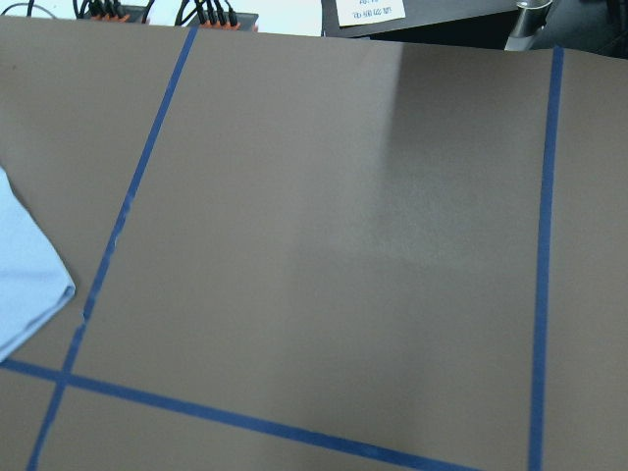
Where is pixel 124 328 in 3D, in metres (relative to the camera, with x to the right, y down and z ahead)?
(-0.177, 0.087, 0.420)

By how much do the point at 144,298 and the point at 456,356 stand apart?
28.5 centimetres

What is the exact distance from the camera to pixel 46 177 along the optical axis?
0.491 m

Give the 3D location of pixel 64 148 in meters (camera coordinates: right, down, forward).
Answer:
(-0.278, -0.094, 0.501)

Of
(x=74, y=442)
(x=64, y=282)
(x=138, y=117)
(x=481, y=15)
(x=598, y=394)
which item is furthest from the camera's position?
(x=481, y=15)

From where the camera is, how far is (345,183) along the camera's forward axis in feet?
1.448

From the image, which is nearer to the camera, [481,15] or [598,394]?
[598,394]

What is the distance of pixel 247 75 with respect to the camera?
502 mm

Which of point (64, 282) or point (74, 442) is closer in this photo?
point (74, 442)

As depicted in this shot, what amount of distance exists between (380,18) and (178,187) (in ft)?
1.044

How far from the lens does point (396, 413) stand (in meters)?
0.365

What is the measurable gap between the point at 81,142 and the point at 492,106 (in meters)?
0.436

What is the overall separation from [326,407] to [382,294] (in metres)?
0.106

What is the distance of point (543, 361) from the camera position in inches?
14.33

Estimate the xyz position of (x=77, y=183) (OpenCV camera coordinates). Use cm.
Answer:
(-25.4, -5.3, 48.3)

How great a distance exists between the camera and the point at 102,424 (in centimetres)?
39.2

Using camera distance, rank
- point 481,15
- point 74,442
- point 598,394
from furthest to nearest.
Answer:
point 481,15 > point 74,442 > point 598,394

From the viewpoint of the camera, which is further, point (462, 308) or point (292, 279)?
point (292, 279)

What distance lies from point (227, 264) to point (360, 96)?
0.221m

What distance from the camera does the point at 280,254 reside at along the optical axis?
425mm

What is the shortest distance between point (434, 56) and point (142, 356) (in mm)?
415

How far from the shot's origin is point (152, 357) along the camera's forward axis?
0.407 m

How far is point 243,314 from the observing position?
1.344ft
